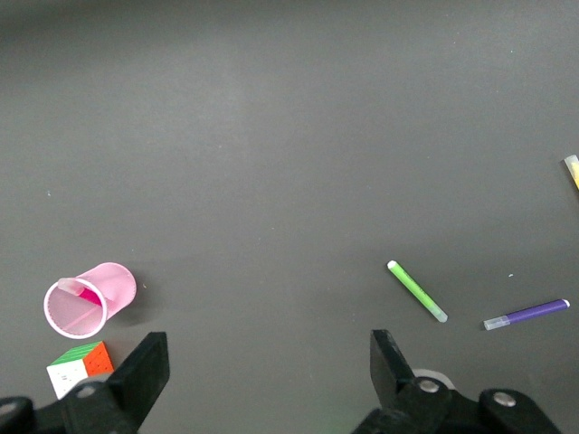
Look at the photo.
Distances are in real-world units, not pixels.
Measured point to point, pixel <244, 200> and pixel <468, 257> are 14.2 in apart.
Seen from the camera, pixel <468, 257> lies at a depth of 21.5 in.
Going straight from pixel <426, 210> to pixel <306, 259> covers 7.9 in.
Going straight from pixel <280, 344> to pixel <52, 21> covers 23.9 in.
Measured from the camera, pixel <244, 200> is 21.6 in away.
